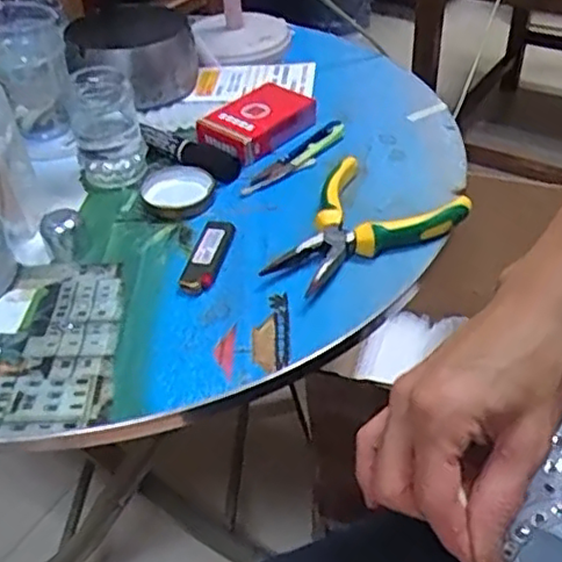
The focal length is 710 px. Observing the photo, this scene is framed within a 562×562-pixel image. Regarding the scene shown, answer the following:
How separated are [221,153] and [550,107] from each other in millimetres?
1403

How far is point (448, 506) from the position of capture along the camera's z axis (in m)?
0.321

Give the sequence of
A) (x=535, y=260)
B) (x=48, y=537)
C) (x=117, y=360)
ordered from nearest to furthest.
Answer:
(x=535, y=260)
(x=117, y=360)
(x=48, y=537)

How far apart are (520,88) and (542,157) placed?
0.577 metres

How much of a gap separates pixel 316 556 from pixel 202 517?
0.350m

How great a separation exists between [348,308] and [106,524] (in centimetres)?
38.4

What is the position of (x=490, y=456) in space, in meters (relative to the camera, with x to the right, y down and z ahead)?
(0.099, 0.083, 0.332)

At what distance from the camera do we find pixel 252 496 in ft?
2.895

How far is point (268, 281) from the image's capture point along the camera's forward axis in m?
0.457

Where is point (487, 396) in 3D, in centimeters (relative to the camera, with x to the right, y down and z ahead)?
(9.2, 5.2, 31.6)

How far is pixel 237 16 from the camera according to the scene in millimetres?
733

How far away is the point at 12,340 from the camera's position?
1.411 feet

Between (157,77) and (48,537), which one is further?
(48,537)

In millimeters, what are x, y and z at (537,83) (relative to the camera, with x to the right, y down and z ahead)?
(622, -481, 1724)

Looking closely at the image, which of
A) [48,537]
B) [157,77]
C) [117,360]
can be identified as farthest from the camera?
[48,537]

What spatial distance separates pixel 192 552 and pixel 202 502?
99mm

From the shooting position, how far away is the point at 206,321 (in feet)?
1.435

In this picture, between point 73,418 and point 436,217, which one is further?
point 436,217

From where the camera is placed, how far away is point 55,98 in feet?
2.050

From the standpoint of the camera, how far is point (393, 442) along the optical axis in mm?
336

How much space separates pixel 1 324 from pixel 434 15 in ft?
3.150

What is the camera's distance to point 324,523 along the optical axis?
79.1 cm
